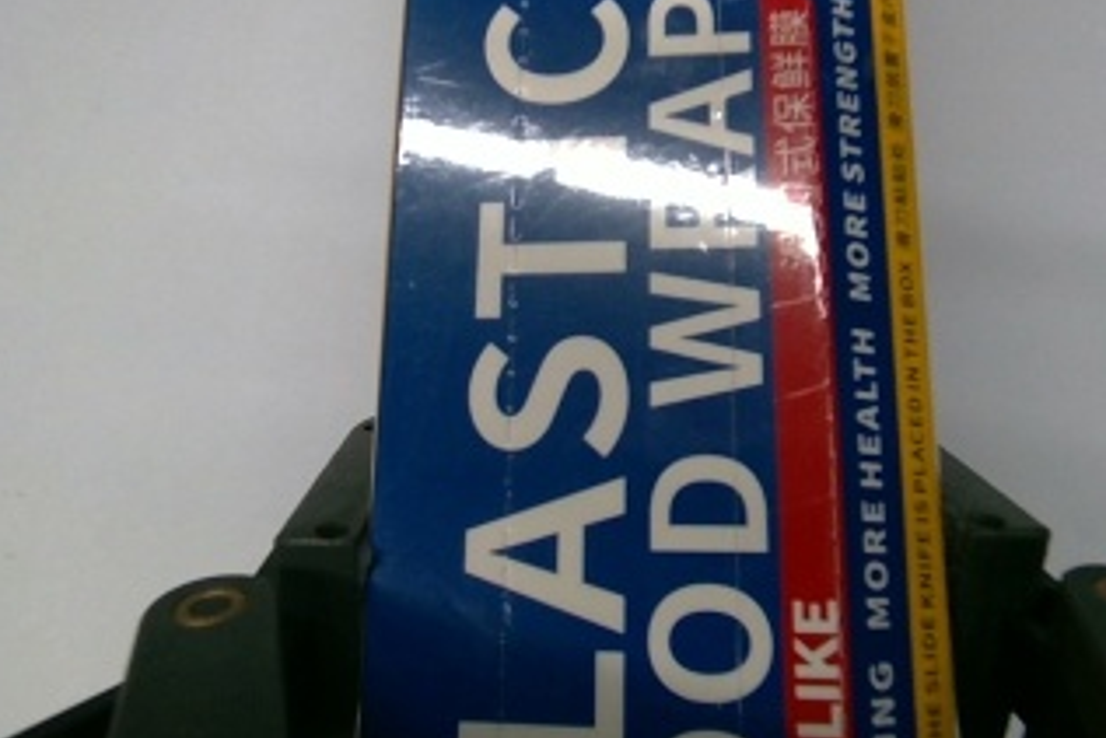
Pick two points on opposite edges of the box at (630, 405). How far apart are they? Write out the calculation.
Physical size ≈ 5.3 cm
Opposite edges: (379, 405), (929, 405)
Apparent size = 929 - 379 = 550 px
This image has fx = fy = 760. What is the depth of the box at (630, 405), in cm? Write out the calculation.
Distance = focal length × physical size / apparent size = 760 × 5.3 / 550 = 7.3 cm
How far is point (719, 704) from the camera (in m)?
0.067
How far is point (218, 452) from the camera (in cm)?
16.9
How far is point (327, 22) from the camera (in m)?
0.194
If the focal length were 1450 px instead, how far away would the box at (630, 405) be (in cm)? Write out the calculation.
Distance = focal length × physical size / apparent size = 1450 × 5.3 / 550 = 14.0 cm
